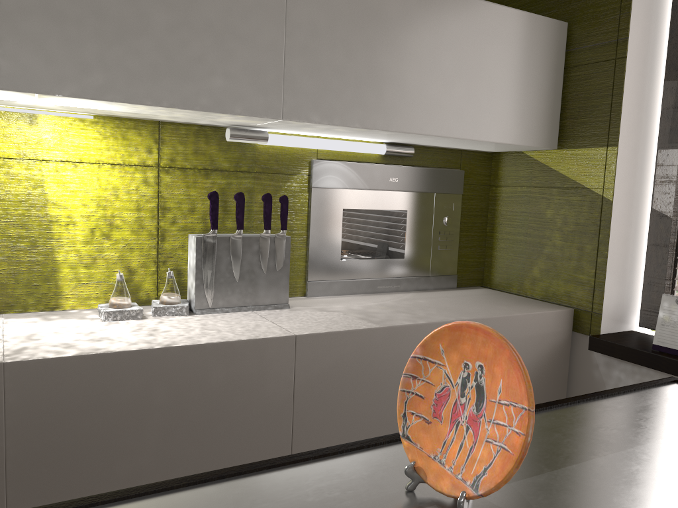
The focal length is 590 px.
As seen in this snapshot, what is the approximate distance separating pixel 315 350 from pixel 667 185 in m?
1.28

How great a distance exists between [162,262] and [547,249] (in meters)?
1.34

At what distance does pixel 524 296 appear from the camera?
2.23 meters

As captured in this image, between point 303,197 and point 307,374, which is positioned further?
point 303,197

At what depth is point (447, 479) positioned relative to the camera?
0.61 meters

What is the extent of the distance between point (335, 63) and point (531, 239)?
1051 mm

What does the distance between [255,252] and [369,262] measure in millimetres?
516

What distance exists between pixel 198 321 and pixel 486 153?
1361 millimetres

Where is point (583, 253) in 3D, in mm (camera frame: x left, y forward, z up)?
(-833, 1999, 3)

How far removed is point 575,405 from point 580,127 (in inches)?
52.4

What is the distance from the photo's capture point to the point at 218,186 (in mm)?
1817

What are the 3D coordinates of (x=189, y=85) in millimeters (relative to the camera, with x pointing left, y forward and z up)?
(359, 1412, 405)

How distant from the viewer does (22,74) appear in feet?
4.06

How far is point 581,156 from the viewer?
6.57 feet

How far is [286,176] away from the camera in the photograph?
1.93 meters

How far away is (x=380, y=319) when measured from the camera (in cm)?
171

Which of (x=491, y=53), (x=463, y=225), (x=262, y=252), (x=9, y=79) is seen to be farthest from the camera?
(x=463, y=225)

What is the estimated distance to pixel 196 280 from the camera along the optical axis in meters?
1.67

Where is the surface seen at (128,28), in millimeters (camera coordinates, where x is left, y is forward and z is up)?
(476, 1329, 512)

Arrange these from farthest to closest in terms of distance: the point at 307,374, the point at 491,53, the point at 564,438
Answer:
the point at 491,53 > the point at 307,374 > the point at 564,438

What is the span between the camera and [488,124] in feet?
6.22

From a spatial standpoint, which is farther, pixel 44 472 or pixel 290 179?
pixel 290 179
